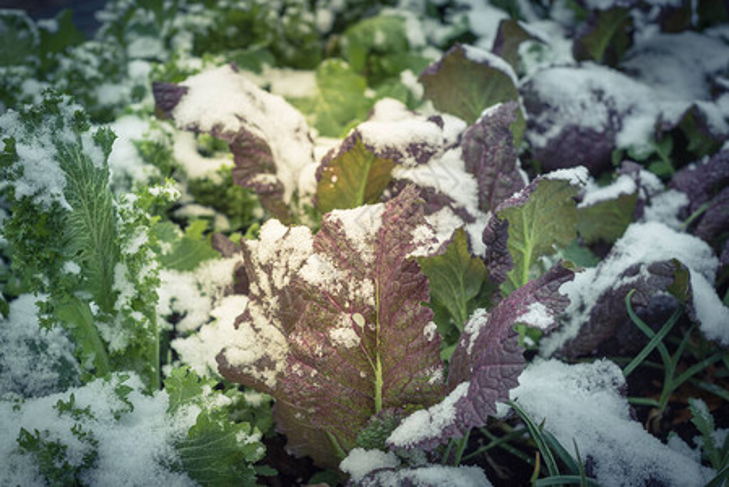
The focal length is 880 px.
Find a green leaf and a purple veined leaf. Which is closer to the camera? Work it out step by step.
Green leaf: pixel (538, 226), depth ~ 77.1 cm
Purple veined leaf: pixel (341, 323), depth ~ 67.4 cm
Compare the depths: 67.4 < 77.1
Closer to the camera: purple veined leaf
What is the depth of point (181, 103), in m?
0.802
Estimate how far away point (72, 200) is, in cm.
67.7
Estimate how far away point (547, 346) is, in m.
0.815
